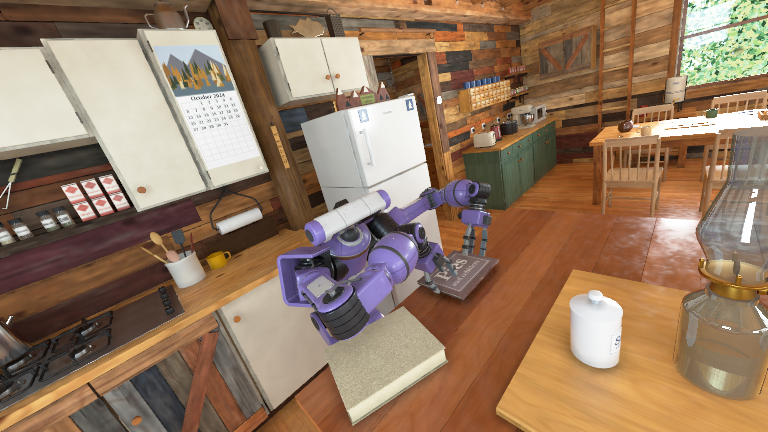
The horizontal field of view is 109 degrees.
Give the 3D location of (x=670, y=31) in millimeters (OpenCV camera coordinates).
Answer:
(3766, -2425, 3648)

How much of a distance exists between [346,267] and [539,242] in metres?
0.810

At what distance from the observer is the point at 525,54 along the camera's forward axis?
4862 millimetres

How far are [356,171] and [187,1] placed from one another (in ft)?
4.437

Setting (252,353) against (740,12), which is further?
(740,12)

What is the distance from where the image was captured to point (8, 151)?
113.6 centimetres

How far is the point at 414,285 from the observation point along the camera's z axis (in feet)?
7.133

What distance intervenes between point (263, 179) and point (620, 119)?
5.258 metres

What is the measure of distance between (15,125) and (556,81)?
6.001 metres

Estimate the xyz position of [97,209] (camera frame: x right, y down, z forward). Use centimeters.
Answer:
(-148.5, -3.4, 143.9)

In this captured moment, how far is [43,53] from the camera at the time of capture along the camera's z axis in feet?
3.793

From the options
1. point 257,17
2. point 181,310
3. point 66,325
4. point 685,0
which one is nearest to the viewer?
point 181,310

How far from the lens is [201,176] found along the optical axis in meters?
1.556

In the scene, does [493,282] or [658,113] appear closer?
[493,282]

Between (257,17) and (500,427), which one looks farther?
(257,17)

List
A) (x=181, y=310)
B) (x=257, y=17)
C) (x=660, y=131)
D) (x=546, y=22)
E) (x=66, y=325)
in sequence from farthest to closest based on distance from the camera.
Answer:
1. (x=546, y=22)
2. (x=660, y=131)
3. (x=257, y=17)
4. (x=66, y=325)
5. (x=181, y=310)

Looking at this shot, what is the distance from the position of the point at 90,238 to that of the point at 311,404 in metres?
1.653

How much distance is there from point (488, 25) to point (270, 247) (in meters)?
4.398

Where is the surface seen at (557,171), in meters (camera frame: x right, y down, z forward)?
(3.002, -0.770, 4.802)

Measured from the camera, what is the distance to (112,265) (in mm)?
1574

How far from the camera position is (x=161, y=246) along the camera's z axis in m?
1.716

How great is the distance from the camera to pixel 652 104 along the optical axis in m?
4.023

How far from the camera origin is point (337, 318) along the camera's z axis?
57.9cm
